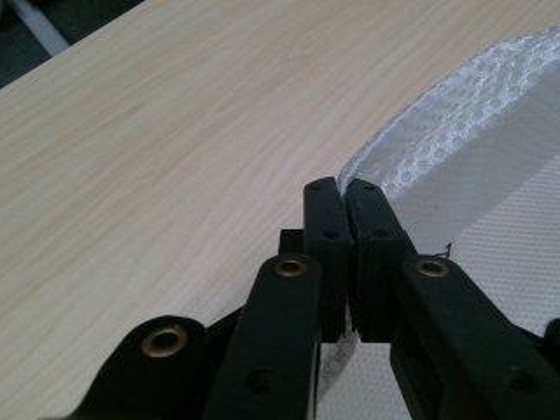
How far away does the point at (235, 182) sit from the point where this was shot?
11.3 inches
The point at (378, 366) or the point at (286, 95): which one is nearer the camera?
the point at (378, 366)
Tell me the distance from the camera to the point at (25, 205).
11.9 inches
